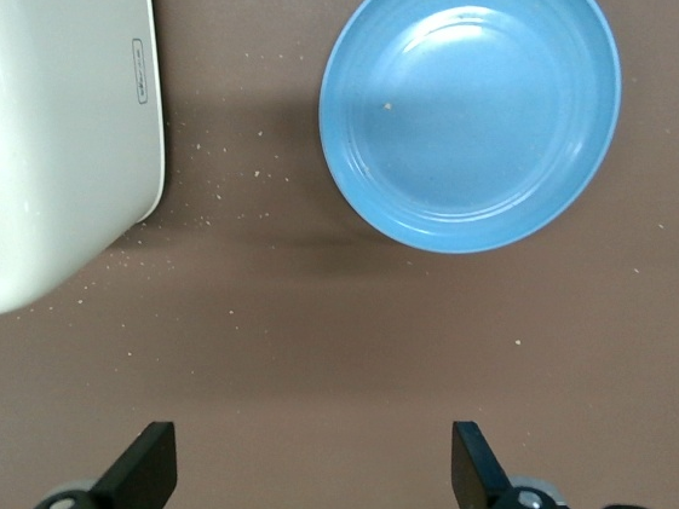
I need to know: is the surface at (125, 420) over 60 centimeters from the camera? Write 1 for yes and 0 for no.
0
I'm trying to tell which is farther from the camera, the surface at (420, 115) or the surface at (421, 397).
The surface at (421, 397).
In this picture, how far from the camera is the surface at (577, 186)? No need to be exact.
Approx. 33 centimeters.
How far back from the lens is the surface at (523, 464)? No need to be exact.
Approx. 48 centimeters.
What is the true 3D distance from the surface at (523, 464) to the surface at (577, 186)? No need to be exact.
Approx. 31 centimeters.
Tell me the distance between the camera and the surface at (29, 186). No need to be exact.
Approx. 20 centimeters.
